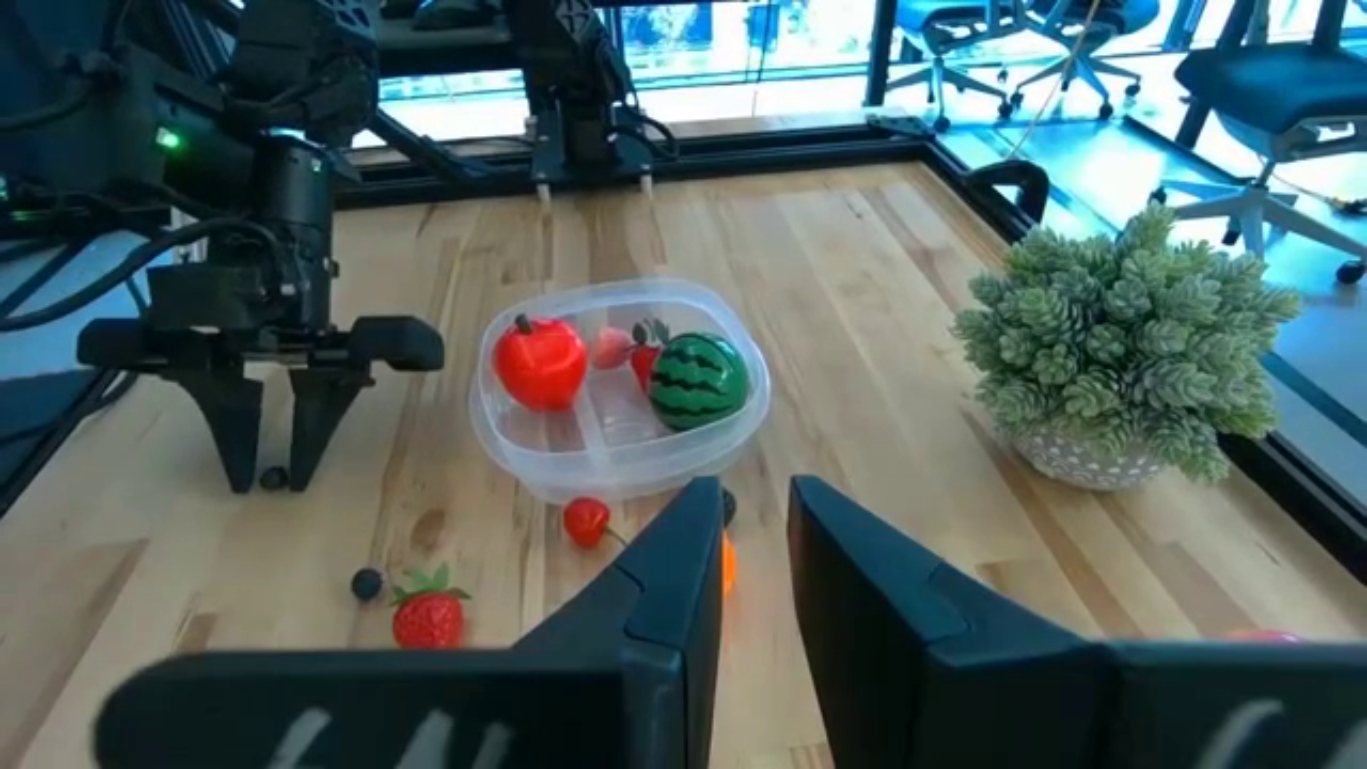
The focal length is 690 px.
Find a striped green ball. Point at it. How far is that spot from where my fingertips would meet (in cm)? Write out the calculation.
Where the fingertips would meet: pixel (763, 503), depth ≈ 10.9 cm
Striped green ball: pixel (699, 379), depth ≈ 39.5 cm
Forward = object depth − fingertip depth = 39.5 − 10.9 = 28.6 cm
Right of the fingertips ≈ -0.9 cm
Down from the fingertips ≈ -2.2 cm
Total distance = √(forward² + right² + down²) = √(28.6² + (-0.9)² + (-2.2)²) = 28.7 cm
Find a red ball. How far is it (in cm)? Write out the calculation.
Pixel: (541, 362)
Opposite edges: (493, 362), (585, 368)
Size in the image = √((585 − 493)² + (368 − 362)²) = 92 px
Actual size ≈ 5.6 cm
Distance = focal length × actual size ÷ size in the image = 690 × 5.6 ÷ 92 = 42.0 cm
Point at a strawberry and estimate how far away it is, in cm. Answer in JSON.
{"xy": [428, 620], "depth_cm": 30.9}
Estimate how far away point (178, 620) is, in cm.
34.8
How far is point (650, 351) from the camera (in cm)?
44.7
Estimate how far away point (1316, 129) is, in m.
1.991
